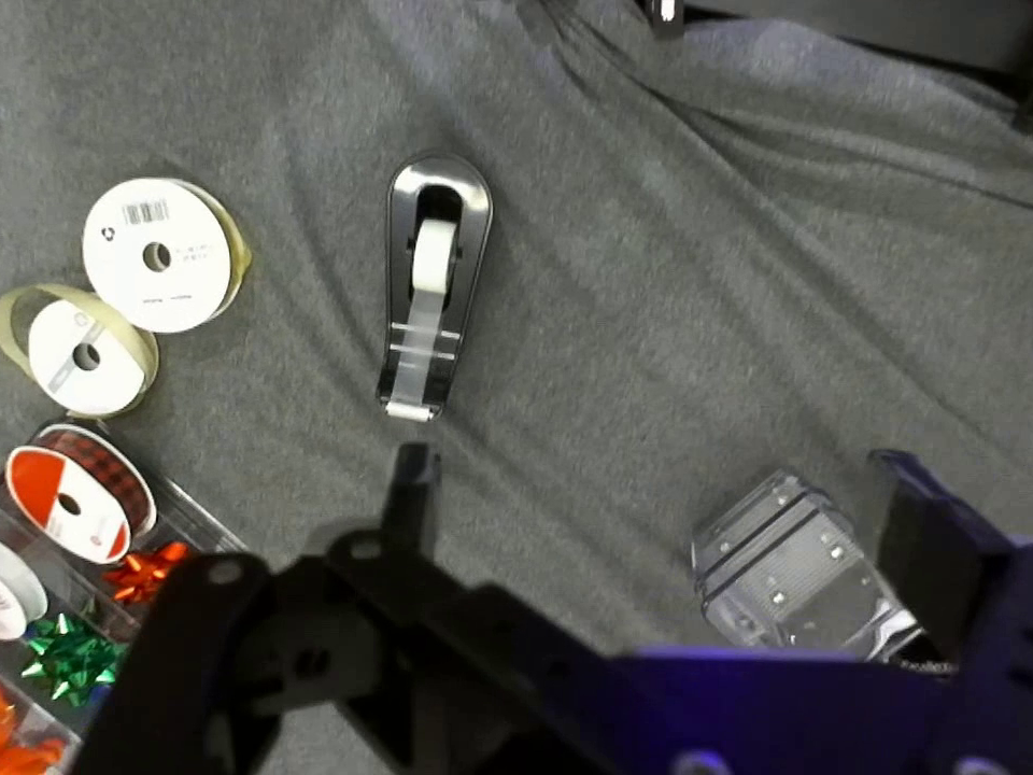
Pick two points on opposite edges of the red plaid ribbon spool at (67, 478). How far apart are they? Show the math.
Physical size ≈ 8.9 cm
Edges: (29, 444), (133, 537)
Apparent size = √((133 - 29)² + (537 - 444)²) = 140 px
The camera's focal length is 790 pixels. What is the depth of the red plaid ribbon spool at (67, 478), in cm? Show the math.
Distance = focal length × physical size / apparent size = 790 × 8.9 / 140 = 50.2 cm
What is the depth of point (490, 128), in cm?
48.9
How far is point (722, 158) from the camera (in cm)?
47.5
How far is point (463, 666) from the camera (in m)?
0.087
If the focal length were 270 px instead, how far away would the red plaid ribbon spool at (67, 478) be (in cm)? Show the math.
Distance = focal length × physical size / apparent size = 270 × 8.9 / 140 = 17.2 cm
